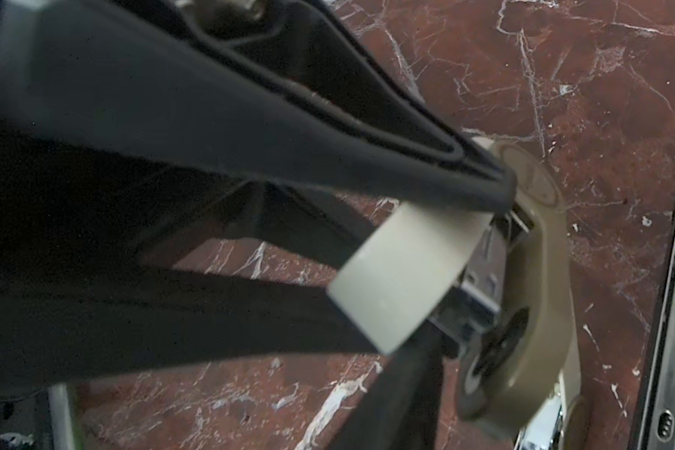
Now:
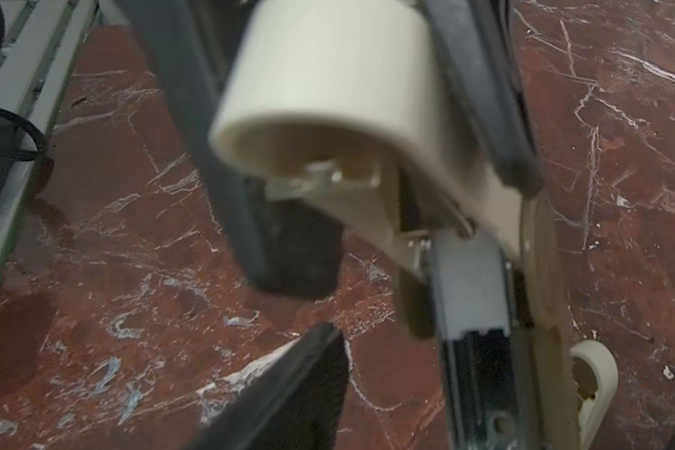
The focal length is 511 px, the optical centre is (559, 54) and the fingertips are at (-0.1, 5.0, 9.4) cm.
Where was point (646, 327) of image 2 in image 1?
[617, 192]
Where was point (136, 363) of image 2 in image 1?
out of view
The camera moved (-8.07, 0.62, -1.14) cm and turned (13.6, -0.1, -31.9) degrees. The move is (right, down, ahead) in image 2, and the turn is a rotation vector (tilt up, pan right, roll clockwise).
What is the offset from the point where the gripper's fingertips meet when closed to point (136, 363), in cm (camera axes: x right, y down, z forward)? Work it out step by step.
Match in image 1: out of view, so can't triangulate
Estimated depth ≈ 23.4 cm
Right of the camera ≈ -19.4 cm
Down from the camera ≈ 13.3 cm
Offset = (right, down, depth) − fingertips = (-19.4, 13.3, 23.4) − (-0.1, 5.0, 9.4) = (-19.3, 8.3, 14.0) cm
Between the fingers? no
